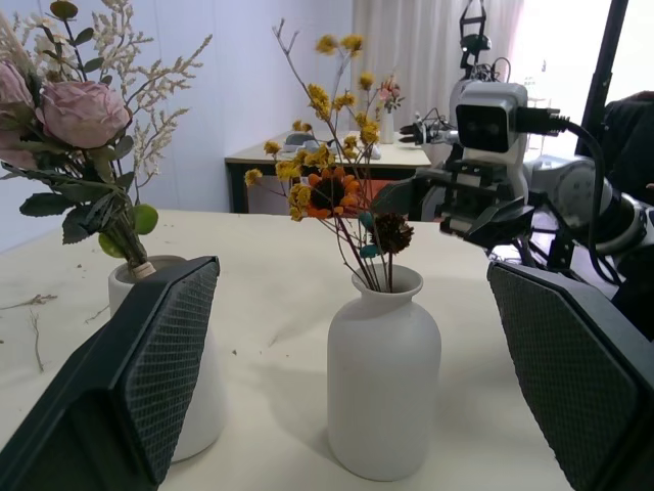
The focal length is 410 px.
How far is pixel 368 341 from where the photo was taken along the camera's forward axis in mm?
251

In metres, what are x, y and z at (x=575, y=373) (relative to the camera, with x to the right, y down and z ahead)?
(0.043, 0.022, 0.069)

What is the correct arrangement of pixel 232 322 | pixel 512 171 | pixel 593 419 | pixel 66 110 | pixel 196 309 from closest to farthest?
pixel 593 419, pixel 196 309, pixel 66 110, pixel 512 171, pixel 232 322

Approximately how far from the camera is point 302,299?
502 mm

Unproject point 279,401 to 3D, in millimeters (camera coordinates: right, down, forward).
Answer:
(-40, 131, 341)

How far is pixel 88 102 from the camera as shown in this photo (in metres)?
0.212

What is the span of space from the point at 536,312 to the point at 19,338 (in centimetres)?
50.6

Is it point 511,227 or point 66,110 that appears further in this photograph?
point 511,227

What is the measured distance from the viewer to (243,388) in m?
0.355

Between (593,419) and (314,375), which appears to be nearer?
(593,419)

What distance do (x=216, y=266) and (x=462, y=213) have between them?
25.3 cm

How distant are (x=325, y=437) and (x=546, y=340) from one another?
26.4cm

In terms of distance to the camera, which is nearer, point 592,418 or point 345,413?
point 592,418

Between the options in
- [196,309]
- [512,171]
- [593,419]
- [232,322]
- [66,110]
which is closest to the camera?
[593,419]

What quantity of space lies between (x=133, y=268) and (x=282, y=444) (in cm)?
16.6

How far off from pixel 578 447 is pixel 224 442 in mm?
281

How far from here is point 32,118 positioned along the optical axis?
0.213 meters

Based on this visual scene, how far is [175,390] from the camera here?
74 millimetres

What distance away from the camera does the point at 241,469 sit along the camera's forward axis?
0.910ft

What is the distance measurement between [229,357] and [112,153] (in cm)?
23.1

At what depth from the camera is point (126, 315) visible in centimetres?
7.1

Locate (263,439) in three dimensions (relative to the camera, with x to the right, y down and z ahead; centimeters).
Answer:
(-4.8, 14.5, 30.2)

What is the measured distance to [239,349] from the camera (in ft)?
1.342
